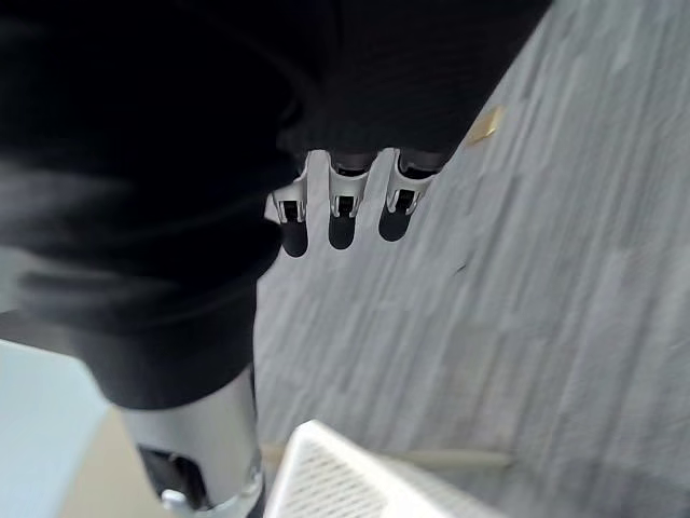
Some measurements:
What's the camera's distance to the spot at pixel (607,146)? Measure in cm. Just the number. 70
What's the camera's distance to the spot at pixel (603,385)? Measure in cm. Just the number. 57
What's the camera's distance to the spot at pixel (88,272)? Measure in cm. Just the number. 4
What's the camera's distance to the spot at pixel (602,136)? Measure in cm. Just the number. 72
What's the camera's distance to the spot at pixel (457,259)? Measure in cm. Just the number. 101
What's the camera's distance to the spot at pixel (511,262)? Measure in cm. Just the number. 83
